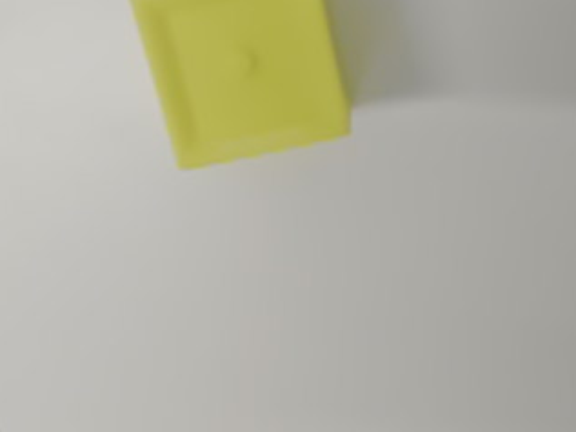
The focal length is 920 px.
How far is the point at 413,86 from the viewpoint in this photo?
1.059 ft

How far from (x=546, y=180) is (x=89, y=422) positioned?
198 millimetres

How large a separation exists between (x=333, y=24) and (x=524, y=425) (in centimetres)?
17.0

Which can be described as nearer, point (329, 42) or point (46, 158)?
point (329, 42)

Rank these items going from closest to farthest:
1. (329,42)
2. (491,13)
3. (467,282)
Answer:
(329,42) → (491,13) → (467,282)

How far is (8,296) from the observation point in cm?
35.6

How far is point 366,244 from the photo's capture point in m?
0.339

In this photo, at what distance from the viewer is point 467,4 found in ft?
1.031

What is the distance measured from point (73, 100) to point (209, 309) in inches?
3.56

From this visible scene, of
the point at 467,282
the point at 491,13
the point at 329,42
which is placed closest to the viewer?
the point at 329,42

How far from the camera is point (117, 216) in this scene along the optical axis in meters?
0.345

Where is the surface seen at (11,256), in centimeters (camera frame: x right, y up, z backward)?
(-10.1, -1.5, -35.2)

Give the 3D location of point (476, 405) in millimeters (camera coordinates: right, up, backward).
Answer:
(73, -74, -352)

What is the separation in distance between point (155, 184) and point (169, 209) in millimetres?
11

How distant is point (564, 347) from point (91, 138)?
7.53 inches

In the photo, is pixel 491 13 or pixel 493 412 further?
pixel 493 412

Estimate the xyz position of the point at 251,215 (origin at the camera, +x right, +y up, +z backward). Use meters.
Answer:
(-0.013, 0.000, -0.340)

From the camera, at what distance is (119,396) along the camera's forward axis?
0.363 m

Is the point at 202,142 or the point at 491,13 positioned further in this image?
the point at 491,13

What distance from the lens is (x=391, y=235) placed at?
1.107ft

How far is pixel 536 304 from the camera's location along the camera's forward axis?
339 millimetres

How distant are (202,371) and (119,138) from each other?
0.094 metres

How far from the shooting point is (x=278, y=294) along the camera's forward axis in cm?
34.7
